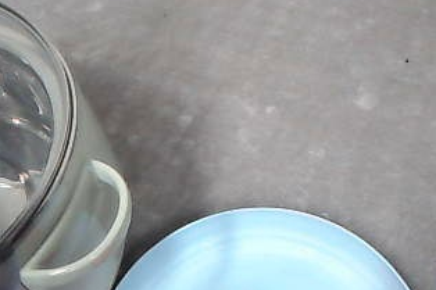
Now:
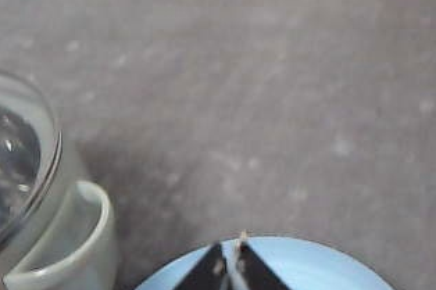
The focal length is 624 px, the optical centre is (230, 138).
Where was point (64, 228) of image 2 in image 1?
[78, 212]
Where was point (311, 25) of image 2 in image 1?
out of view
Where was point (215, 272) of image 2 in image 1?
on the gripper
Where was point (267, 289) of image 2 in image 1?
on the gripper
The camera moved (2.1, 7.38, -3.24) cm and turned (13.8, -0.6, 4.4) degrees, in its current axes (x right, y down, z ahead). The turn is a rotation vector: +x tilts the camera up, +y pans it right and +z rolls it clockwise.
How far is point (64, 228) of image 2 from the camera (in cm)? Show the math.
Match in image 1: (78, 212)
Lens distortion: small
Without the rotation = (78, 212) rotated by (-13.8, 0.6, -4.4) degrees = (88, 384)
Parallax in y = 384 − 228 = 156 px
Pixels from centre = 384 − 138 = 246 px
Depth = (focal length × move down − pixels from centre × move ahead) / parallax = (624 × 7.38 − 246 × (-3.24)) / 156 = (4605.12 − (-797.04)) / 156 = 5402.16 / 156 = 34.6 cm
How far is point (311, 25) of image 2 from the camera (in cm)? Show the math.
Match in image 1: out of view, so can't triangulate
Depth ≈ 68.4 cm
